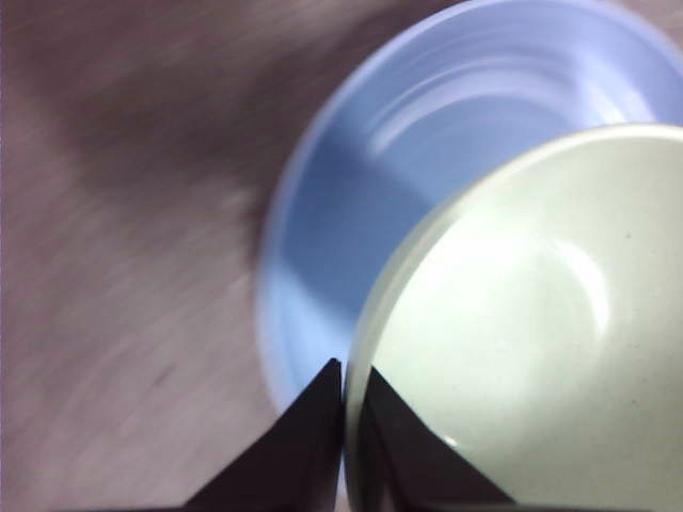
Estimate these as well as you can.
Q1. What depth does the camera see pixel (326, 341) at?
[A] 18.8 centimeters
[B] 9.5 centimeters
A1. [A]

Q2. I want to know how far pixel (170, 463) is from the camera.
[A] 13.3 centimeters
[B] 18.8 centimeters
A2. [B]

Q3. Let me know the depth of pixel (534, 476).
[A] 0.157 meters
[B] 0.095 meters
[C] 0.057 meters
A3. [A]

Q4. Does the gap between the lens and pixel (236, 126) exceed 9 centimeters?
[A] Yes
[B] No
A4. [A]

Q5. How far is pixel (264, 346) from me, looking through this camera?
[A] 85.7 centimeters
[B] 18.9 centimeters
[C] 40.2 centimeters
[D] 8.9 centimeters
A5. [B]

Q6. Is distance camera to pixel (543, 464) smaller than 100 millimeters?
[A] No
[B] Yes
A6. [A]

